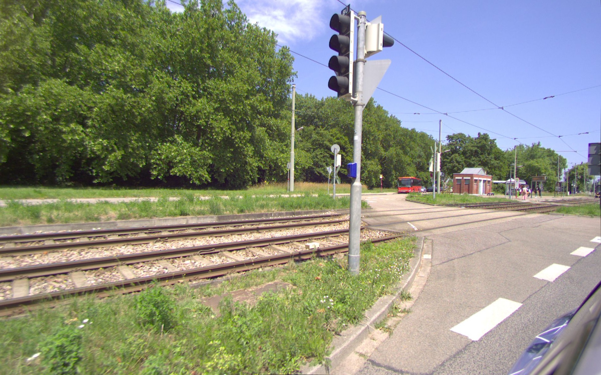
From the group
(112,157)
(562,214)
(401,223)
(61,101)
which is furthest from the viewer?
(112,157)

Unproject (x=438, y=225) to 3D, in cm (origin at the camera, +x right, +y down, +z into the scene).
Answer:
(476, 135, 1042)

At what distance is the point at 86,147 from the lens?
23859mm

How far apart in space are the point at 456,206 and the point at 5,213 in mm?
22345

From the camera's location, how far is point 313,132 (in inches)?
2345

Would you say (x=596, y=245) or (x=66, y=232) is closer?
(x=66, y=232)

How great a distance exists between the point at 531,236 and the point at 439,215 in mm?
5230

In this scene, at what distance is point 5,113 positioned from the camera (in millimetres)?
20492

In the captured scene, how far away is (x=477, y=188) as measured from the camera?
48385mm

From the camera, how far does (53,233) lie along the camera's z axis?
25.1 ft

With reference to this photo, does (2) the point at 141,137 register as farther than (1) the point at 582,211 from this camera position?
Yes

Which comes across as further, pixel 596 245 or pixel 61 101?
pixel 61 101

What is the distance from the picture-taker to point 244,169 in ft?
118

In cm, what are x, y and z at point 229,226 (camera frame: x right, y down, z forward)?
(-214, 131, 995)

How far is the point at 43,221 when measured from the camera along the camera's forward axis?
8.05 metres

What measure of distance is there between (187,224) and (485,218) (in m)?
12.2

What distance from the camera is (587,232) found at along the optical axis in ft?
33.9

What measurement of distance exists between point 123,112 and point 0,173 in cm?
1549

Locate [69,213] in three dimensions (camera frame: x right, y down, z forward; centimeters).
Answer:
(-627, 79, 859)

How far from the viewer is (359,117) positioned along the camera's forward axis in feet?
14.2

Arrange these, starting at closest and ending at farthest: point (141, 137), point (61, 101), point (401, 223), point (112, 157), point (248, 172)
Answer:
point (401, 223) < point (61, 101) < point (112, 157) < point (141, 137) < point (248, 172)

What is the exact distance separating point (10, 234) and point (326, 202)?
11191mm

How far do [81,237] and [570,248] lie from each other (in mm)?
11621
